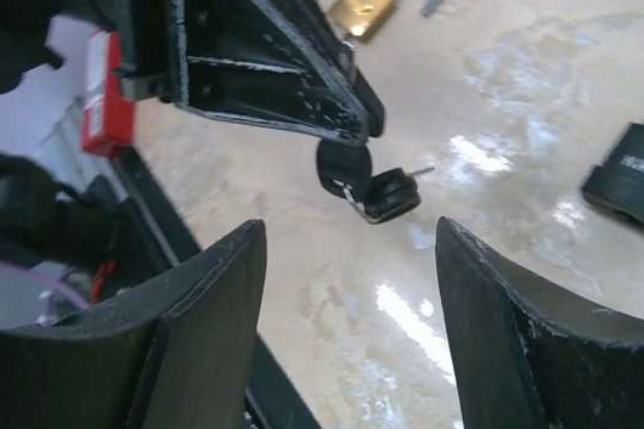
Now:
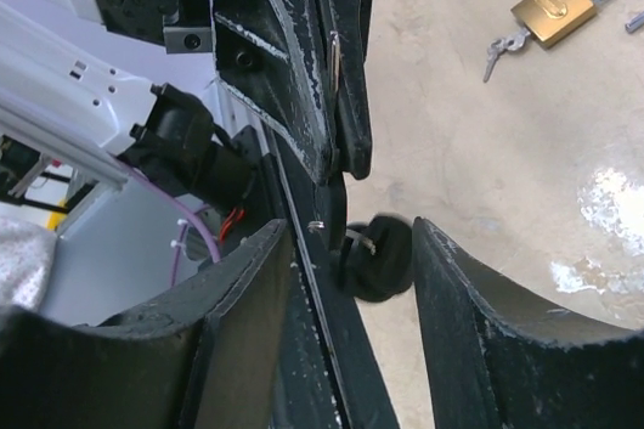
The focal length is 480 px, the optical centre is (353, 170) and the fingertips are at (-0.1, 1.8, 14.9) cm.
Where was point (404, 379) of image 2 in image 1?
[307, 372]
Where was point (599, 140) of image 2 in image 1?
[421, 112]
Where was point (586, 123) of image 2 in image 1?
[408, 100]
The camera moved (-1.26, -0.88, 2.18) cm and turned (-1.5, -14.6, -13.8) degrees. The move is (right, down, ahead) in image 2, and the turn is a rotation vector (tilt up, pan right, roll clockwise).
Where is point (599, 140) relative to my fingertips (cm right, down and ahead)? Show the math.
In image 1: (421, 112)
Lens distortion: small, but there's too little parallax to triangulate reliably
Estimated depth ≈ 31.5 cm
Right of the camera ≈ 16.3 cm
Down from the camera ≈ -2.0 cm
From the fingertips = (right, down, depth) − fingertips = (16.3, -2.0, 31.5) − (-0.1, 1.8, 14.9) = (16.4, -3.8, 16.6) cm
Between the fingers? no
